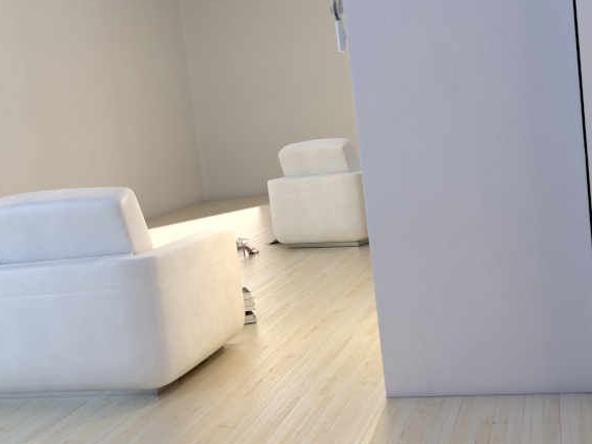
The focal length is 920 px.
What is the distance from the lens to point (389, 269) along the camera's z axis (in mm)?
3201

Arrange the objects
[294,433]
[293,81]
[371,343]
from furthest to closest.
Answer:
[293,81] > [371,343] > [294,433]

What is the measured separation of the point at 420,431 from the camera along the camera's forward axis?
2883 mm

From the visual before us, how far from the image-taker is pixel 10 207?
12.0 ft

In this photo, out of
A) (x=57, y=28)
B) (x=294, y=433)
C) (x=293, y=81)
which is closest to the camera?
(x=294, y=433)

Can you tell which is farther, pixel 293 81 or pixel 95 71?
pixel 293 81

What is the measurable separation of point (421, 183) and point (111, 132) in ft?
29.2

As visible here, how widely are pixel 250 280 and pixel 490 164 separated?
3319mm

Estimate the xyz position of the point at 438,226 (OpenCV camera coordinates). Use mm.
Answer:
(476, 17, 3138)

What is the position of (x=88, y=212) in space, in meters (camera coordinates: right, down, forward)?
(-0.81, -0.04, 3.55)

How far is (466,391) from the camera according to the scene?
3186 millimetres

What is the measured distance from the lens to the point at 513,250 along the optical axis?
3083 mm

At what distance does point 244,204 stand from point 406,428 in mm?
9987

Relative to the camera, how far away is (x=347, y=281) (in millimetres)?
5713

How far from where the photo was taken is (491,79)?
3.03m

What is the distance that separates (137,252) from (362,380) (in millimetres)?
1011

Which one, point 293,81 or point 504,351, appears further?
point 293,81

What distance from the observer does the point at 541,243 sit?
306 centimetres

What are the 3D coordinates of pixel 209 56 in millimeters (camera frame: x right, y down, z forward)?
(-1327, -2535, 14167)

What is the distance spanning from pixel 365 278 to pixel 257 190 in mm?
8598

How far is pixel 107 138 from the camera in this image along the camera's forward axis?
1142cm

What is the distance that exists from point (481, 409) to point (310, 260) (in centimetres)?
379

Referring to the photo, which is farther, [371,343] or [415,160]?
[371,343]
